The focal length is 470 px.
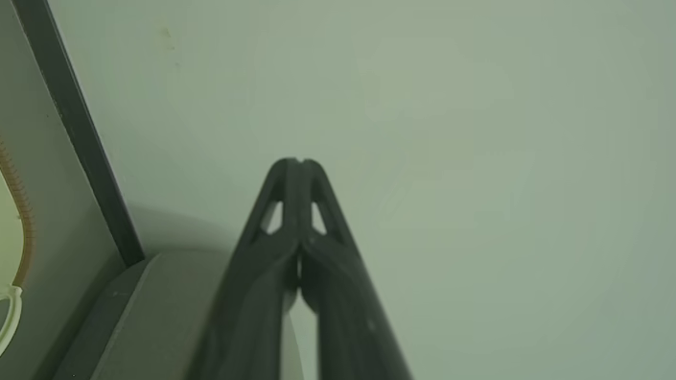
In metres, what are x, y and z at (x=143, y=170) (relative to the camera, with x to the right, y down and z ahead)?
(-0.305, -0.030, 0.705)

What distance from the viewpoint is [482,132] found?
58.9cm

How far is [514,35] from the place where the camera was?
52.3 cm

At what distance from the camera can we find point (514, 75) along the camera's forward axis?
1.794ft

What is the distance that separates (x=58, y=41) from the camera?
1.911 feet

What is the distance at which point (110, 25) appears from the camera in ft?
1.91

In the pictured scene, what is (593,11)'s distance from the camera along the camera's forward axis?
50.0 centimetres

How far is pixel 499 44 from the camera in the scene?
0.53 metres

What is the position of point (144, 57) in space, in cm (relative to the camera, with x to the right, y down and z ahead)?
(-26.4, -18.2, 60.4)

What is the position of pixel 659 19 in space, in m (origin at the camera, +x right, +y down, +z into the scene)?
(0.335, -0.178, 0.497)

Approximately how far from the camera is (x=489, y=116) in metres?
0.58

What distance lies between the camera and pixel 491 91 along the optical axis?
56.0cm
